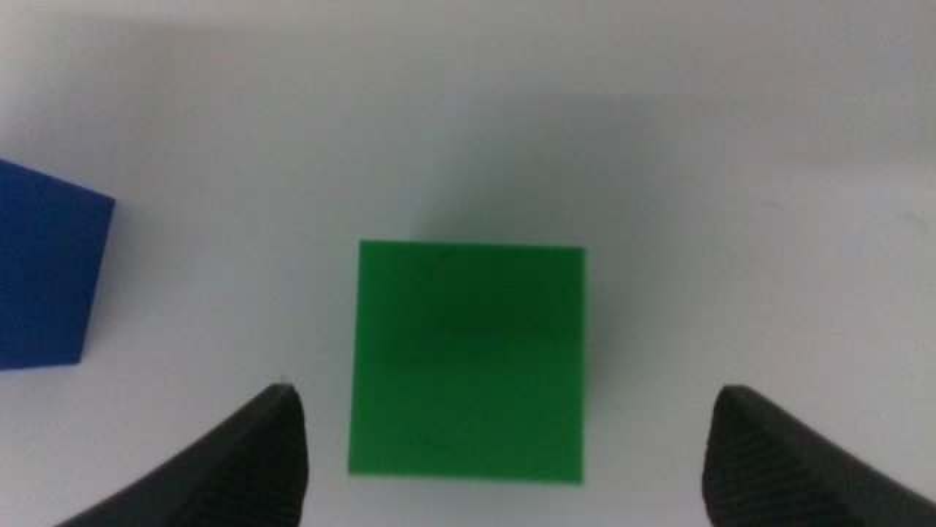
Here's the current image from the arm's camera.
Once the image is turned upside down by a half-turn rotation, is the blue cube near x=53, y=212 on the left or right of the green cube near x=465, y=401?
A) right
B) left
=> A)
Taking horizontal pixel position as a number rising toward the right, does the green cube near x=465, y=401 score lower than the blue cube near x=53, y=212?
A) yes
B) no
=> B)
